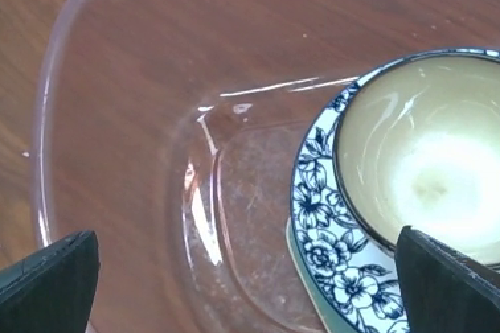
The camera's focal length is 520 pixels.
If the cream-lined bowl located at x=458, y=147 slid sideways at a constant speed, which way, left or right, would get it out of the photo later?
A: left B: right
A
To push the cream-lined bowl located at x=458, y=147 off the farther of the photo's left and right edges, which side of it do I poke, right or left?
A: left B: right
B
